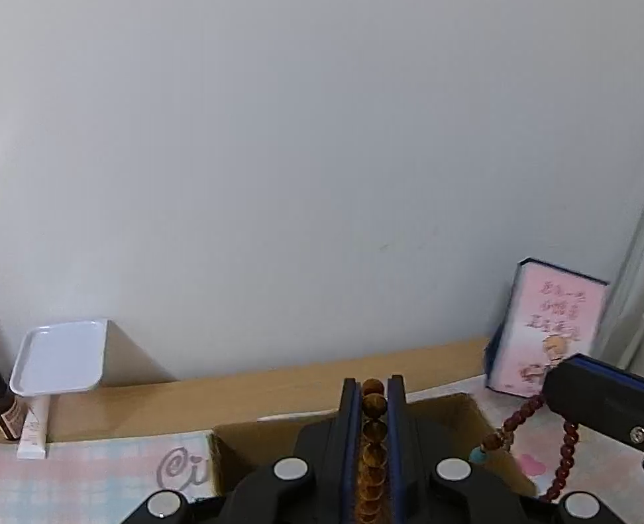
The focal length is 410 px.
<question>Along the viewing direction, how far away is point (395,487)?</question>
<answer>About 2.8 in</answer>
<question>Of point (338,375) and point (47,156), which one is farther from the camera?</question>
<answer>Point (338,375)</answer>
<question>Report the depth value at point (113,247).</question>
<answer>About 13.3 in</answer>
<question>In this picture, how far from the camera is point (631,467)?</question>
<answer>About 12.3 in</answer>
<question>How far is point (635,456) from me, looking through this camera?</question>
<answer>About 12.8 in</answer>
